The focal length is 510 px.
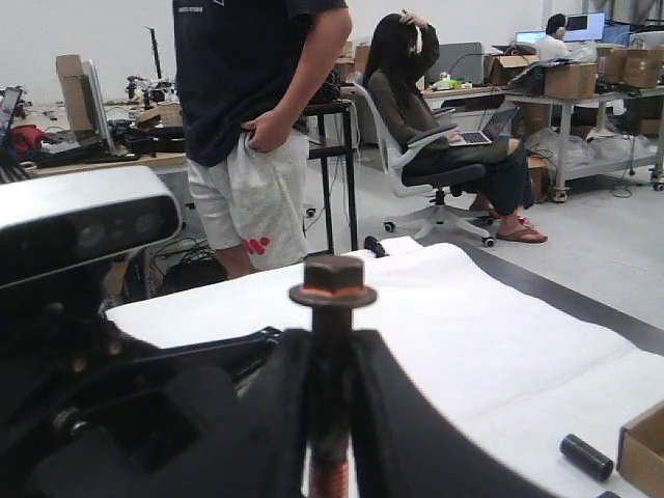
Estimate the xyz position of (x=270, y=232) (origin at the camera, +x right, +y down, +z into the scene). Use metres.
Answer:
(-0.155, 0.016, 1.281)

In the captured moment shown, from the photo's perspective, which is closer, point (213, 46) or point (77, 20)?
point (213, 46)

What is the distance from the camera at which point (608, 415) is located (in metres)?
0.439

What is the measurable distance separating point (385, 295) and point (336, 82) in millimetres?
1613

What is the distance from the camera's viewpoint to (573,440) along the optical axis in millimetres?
395

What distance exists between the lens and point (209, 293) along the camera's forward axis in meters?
0.709

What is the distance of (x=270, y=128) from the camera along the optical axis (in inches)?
44.99

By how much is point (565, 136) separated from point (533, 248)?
3.594 ft

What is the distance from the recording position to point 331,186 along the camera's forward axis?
9.033ft

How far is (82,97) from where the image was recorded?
193.4 cm

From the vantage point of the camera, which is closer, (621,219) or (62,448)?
(62,448)

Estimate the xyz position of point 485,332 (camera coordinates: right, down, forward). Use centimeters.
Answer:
(17.2, 11.9, 57.4)

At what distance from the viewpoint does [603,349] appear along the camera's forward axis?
532 millimetres

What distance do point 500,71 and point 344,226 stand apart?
5.477ft

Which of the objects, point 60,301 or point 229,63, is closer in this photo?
point 60,301

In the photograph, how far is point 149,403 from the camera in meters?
0.182

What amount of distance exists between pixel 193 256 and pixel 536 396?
1899 mm

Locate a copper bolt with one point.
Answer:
(333, 286)
